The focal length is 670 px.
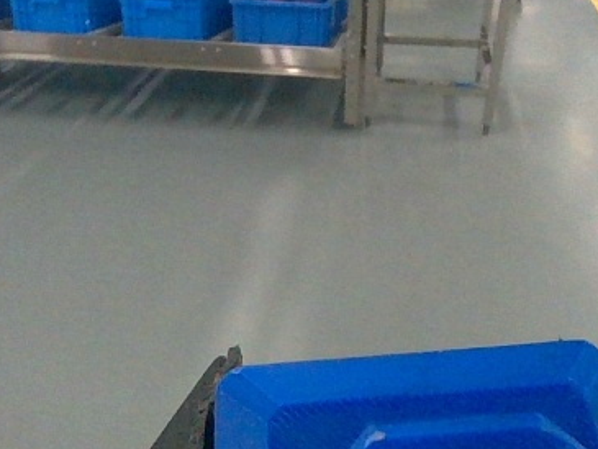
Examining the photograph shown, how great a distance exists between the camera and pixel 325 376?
2.75 inches

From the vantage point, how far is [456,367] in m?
0.07

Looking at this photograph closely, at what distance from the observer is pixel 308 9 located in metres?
2.27

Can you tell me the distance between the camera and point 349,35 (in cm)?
240.6

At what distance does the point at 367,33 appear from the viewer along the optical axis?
2435mm

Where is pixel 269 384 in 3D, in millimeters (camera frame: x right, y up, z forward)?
(-3, -17, 71)

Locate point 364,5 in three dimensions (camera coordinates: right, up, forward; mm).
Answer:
(234, 779, 2350)

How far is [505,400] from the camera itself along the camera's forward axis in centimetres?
6.7

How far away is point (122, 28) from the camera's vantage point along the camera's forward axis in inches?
101.86

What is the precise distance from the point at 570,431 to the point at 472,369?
0.038 ft

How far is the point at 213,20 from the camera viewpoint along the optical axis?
2.50 metres

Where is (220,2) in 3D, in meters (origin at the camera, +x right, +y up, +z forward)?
(-0.296, 0.843, 2.535)

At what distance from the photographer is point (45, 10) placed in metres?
2.51
